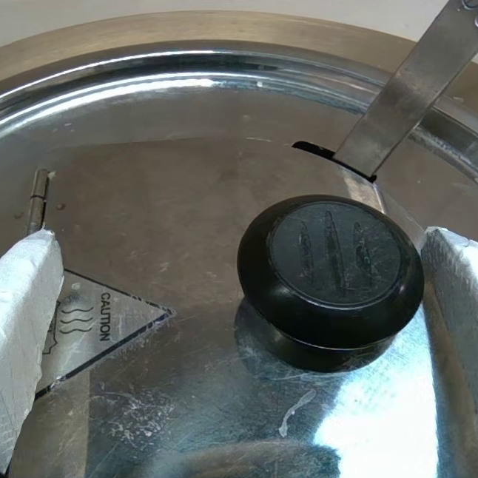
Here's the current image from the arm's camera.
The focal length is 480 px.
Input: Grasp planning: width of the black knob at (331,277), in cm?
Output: about 4.0 cm
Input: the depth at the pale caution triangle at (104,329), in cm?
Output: about 12.5 cm
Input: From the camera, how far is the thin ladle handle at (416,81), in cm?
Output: about 14.0 cm
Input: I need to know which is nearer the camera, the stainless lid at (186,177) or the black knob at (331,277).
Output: the black knob
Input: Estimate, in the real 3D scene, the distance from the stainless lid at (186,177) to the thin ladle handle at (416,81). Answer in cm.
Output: about 7.4 cm
